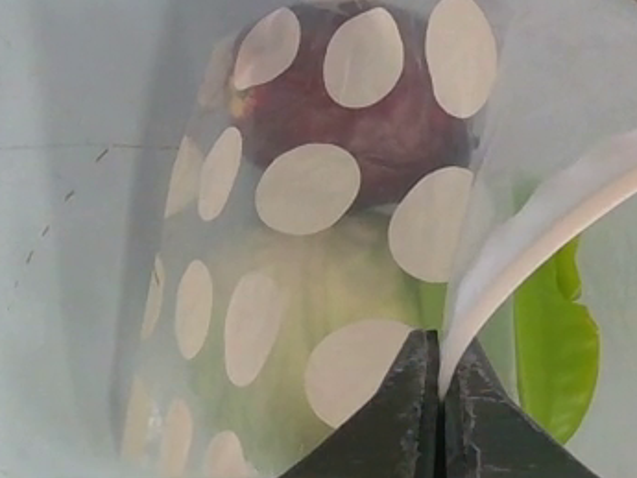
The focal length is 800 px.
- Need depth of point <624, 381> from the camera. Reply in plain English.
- Point <624, 381> sits about 37.0 cm away.
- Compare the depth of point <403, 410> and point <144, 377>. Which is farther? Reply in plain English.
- Point <144, 377> is deeper.
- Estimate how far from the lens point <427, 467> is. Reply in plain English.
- It's 9.0 cm away.
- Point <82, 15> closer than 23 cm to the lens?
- No
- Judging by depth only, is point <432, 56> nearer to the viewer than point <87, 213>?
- Yes
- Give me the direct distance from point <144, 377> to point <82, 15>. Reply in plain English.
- I'd say 13.8 cm.
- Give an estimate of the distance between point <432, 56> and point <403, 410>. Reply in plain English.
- They're about 12.7 cm apart.
